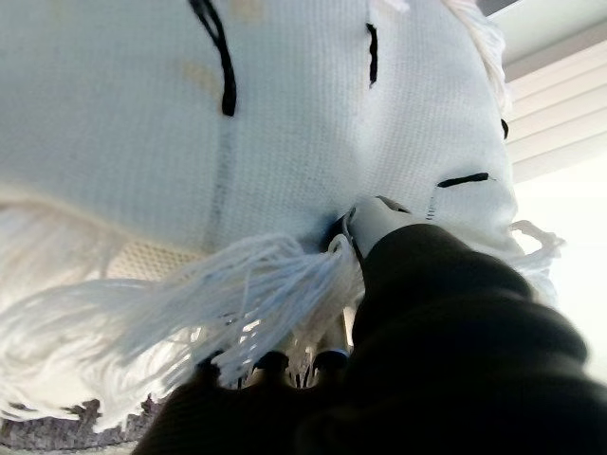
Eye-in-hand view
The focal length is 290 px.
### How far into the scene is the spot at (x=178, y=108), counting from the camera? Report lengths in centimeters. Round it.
~9 cm

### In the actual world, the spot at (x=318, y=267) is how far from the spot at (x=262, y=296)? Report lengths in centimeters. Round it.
~2 cm

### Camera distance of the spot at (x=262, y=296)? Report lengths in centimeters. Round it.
~9 cm

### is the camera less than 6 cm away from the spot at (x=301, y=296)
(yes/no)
no

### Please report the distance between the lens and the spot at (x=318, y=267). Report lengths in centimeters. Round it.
~9 cm

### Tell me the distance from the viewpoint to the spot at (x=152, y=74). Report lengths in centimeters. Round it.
~9 cm

